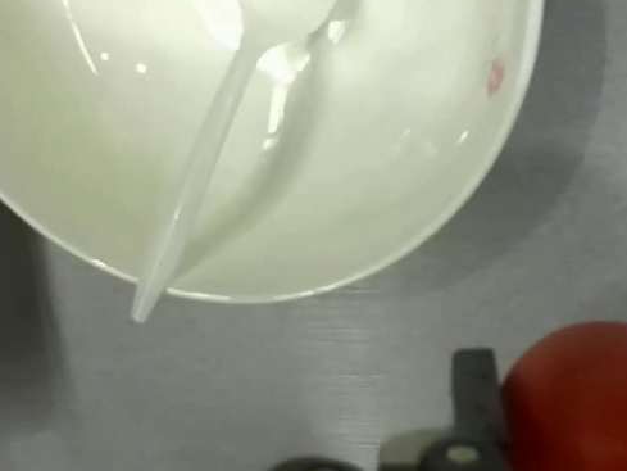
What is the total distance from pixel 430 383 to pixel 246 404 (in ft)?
0.255

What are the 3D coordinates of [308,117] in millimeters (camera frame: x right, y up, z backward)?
(-1, 38, -313)

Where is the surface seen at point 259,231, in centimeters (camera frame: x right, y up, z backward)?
(-1.6, 0.1, -29.9)

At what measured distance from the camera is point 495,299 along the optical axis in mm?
335

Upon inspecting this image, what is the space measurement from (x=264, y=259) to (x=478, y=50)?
88 millimetres

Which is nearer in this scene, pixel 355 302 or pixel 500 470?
pixel 500 470

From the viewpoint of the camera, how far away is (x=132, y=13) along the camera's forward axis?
0.310m

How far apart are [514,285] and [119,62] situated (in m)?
0.152

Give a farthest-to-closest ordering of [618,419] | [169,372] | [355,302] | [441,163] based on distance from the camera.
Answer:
1. [169,372]
2. [355,302]
3. [441,163]
4. [618,419]

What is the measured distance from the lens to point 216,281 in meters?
0.283

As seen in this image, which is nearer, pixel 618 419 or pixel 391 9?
pixel 618 419

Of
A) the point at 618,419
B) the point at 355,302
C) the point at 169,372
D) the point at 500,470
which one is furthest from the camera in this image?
the point at 169,372

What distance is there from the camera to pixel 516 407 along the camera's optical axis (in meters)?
0.155

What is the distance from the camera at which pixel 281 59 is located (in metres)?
0.312

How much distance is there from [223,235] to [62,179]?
0.050m

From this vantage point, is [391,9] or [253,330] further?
[253,330]

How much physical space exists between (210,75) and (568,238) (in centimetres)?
13.1

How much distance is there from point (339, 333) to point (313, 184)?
0.076 meters

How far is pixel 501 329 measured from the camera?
1.110 ft

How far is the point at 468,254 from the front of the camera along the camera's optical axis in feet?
1.087

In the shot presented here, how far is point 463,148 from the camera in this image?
0.834ft

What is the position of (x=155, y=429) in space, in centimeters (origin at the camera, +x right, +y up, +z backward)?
(-6.6, -8.2, -40.2)

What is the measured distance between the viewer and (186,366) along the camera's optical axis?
0.385 m
